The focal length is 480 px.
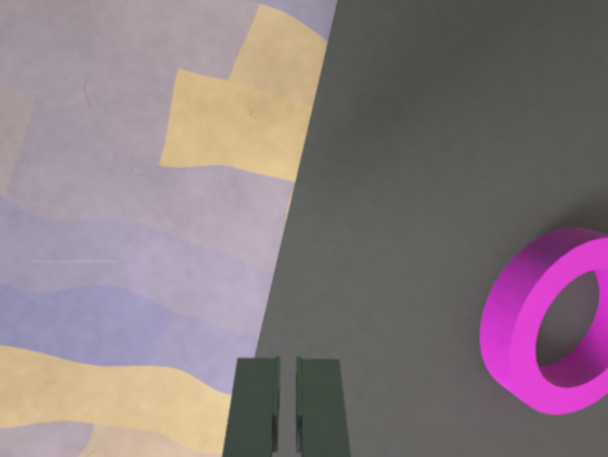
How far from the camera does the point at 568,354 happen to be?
31.7cm

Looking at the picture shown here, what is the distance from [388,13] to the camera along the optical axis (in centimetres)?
21.7

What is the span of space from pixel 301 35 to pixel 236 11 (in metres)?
0.03

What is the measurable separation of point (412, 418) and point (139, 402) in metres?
0.16

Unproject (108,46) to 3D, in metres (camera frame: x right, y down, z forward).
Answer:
(-0.075, -0.070, 0.183)

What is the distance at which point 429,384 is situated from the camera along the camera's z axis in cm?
28.2

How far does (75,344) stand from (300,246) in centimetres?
11.0

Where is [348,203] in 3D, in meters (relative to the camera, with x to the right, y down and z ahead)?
(0.022, -0.012, 0.234)

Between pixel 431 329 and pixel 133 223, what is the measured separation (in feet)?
0.56

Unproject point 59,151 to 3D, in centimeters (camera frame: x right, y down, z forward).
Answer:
(-9.6, -3.0, 18.6)

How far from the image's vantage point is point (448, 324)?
0.28 m

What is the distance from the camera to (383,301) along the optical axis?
0.837 ft

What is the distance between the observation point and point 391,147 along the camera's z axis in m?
0.23

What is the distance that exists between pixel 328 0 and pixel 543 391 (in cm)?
24.5

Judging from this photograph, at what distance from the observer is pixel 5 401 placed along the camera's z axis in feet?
0.66

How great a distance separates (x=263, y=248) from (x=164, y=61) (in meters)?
0.09

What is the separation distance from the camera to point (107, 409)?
0.22 metres

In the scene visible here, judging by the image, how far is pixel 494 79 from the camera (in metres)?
0.24
